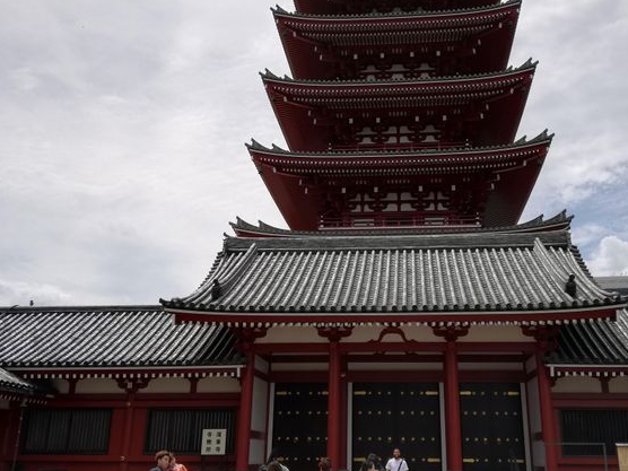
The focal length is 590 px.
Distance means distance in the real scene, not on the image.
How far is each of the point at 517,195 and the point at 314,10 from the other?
45.9 feet

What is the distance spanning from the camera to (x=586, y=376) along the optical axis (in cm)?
1694

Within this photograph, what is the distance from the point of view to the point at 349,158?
76.6 ft

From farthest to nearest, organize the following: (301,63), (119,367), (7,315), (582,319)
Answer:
(301,63), (7,315), (119,367), (582,319)

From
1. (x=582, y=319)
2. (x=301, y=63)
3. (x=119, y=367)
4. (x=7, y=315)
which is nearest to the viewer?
(x=582, y=319)

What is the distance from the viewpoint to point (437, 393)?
18.4 metres

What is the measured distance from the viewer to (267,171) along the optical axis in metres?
25.0

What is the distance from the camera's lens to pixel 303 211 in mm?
28298

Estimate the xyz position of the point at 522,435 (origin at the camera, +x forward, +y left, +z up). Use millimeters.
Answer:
(17720, -6450, -6192)

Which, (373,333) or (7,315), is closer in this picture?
(373,333)

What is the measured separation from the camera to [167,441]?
18947mm

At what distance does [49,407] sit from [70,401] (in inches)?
31.3

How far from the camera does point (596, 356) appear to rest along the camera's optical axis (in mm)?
16508

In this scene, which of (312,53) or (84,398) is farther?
(312,53)

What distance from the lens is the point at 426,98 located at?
24649 mm

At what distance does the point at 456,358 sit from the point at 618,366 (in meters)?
4.53

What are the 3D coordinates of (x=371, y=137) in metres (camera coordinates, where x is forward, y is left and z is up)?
(26.21, -2.58, 4.41)

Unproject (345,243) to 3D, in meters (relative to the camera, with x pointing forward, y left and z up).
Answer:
(22.06, -1.19, -0.30)

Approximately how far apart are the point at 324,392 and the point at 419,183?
976 cm

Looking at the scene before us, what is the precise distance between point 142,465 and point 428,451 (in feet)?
29.2

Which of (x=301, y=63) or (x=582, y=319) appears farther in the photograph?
(x=301, y=63)

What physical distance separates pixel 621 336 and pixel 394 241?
8.30 metres

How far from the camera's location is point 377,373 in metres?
18.7
